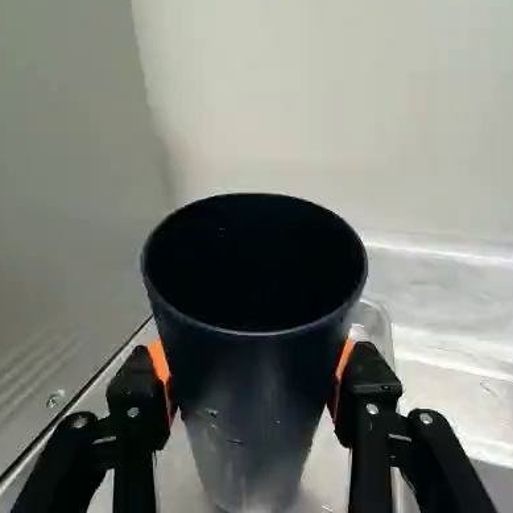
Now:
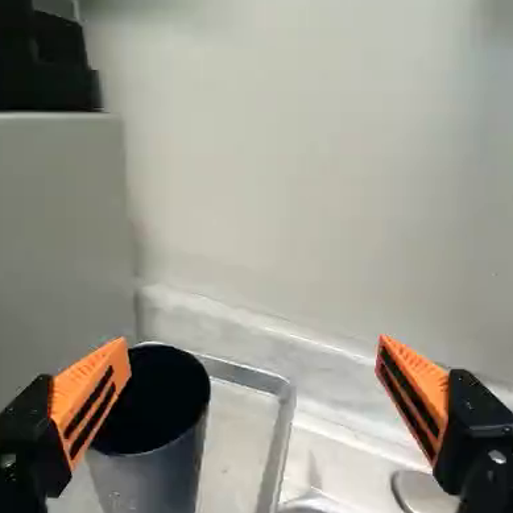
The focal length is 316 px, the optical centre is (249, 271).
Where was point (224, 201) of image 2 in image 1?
[269, 75]
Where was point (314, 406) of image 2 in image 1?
[411, 333]
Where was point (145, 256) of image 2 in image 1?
[180, 180]
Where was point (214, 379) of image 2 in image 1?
hidden
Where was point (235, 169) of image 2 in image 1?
[280, 22]
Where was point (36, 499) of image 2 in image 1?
on the gripper
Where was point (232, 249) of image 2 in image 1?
[285, 145]
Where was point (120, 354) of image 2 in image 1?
moved
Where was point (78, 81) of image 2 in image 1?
out of view
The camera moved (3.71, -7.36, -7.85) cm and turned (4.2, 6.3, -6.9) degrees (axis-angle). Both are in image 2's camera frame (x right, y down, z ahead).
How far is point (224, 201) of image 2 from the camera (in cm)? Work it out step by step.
Match in image 1: (269, 75)
Lens distortion: small
With the camera's turn undone = (269, 75) rotated by (-4.2, -6.3, 6.9) degrees = (255, 108)
Shift in y = 108 - 201 = -93 px
Pixels from centre = 108 - 271 = -163 px
Depth = (focal length * move down - pixels from centre * move ahead) / shift = (316 * (-7.36) - (-163) * (-7.85)) / (-93) = (-2325.76 - 1279.55) / (-93) = -3605.31 / (-93) = 38.8 cm
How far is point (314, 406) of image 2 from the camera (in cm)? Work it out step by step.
Match in image 1: (411, 333)
Lens distortion: small
With the camera's turn undone = (411, 333) rotated by (-4.2, -6.3, 6.9) degrees = (362, 370)
Shift in x = 362 - 314 = 48 px
Pixels from centre = 362 - 249 = 113 px
Depth = (focal length * move right - pixels from centre * move ahead) / shift = (316 * 3.71 - 113 * (-7.85)) / 48 = (1172.36 - (-887.05)) / 48 = 2059.41 / 48 = 42.9 cm
